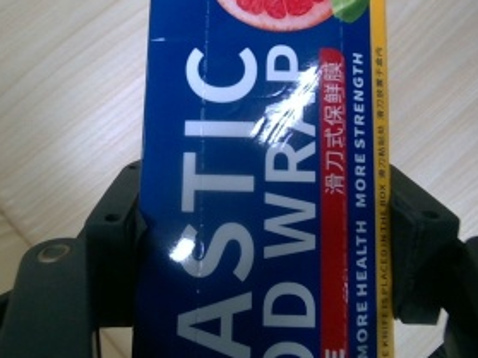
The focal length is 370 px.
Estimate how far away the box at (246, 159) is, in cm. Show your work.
Physical size ≈ 5.4 cm
Edge pixels: (143, 159), (388, 159)
Apparent size = 388 - 143 = 245 px
Distance = focal length × physical size / apparent size = 370 × 5.4 / 245 = 8.2 cm
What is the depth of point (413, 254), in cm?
7.3
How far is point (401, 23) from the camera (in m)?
0.292
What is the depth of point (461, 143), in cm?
29.8
